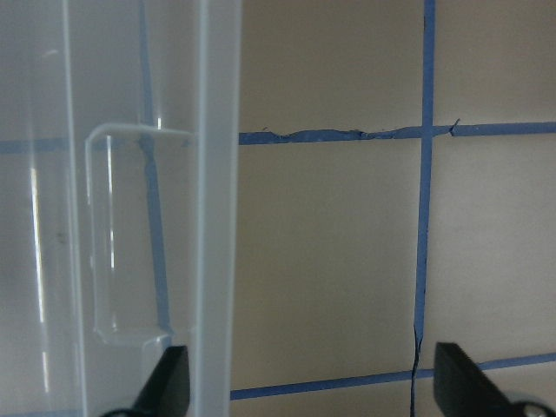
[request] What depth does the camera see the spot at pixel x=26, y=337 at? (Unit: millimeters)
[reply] 346 millimeters
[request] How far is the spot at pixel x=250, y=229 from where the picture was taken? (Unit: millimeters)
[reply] 353 millimeters
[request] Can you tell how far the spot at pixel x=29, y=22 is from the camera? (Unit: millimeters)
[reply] 300 millimeters
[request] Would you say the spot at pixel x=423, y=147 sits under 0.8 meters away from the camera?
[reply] yes
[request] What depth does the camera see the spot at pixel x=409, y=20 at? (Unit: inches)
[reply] 13.2 inches
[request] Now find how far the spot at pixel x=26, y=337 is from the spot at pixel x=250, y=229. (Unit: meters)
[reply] 0.215 meters
